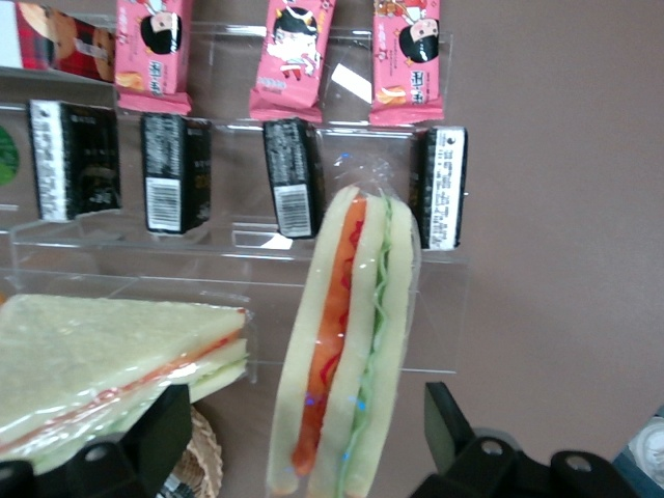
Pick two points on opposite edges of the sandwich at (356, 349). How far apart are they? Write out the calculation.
Physical span ≈ 5.3 cm
Edge pixels: (291, 335), (402, 360)
Span in the image = sqrt((402 - 291)^2 + (360 - 335)^2) = 114 px
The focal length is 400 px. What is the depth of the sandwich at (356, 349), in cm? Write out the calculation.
Distance from the camera = focal length * physical span / span in the image = 400 * 5.3 / 114 = 18.6 cm
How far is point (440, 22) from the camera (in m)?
0.346
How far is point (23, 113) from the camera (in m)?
0.334
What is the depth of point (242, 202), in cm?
38.7
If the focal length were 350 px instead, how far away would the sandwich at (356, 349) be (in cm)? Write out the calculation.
Distance from the camera = focal length * physical span / span in the image = 350 * 5.3 / 114 = 16.3 cm
